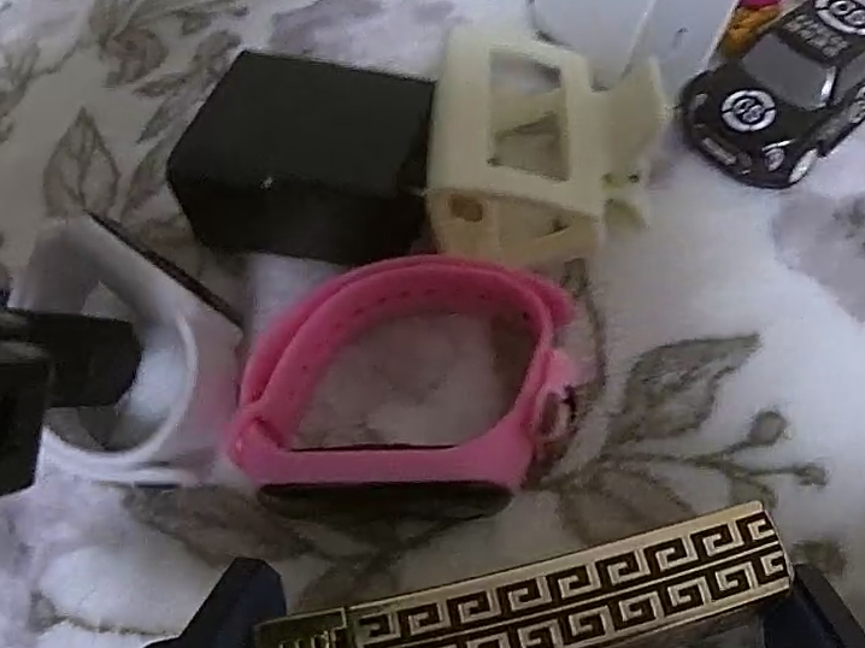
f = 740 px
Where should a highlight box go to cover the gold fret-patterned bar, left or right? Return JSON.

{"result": "right"}

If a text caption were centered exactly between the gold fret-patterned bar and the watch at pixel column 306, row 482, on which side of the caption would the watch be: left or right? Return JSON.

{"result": "left"}

